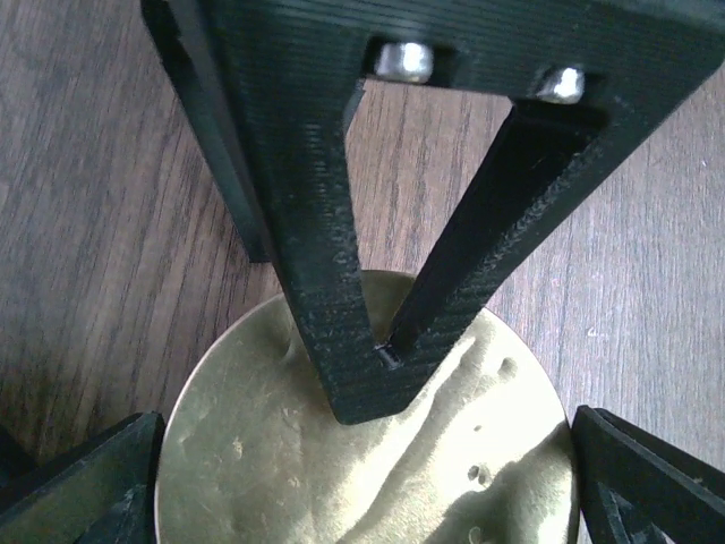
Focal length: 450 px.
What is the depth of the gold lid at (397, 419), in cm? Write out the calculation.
Real size ≈ 8.1 cm
Opposite edges: (170, 419), (565, 419)
Size in pixels = 565 − 170 = 395 px
Depth = focal length × real size / size in pixels = 450 × 8.1 / 395 = 9.2 cm
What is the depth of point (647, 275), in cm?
17.0
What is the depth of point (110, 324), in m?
0.152
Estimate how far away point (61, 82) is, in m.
0.162
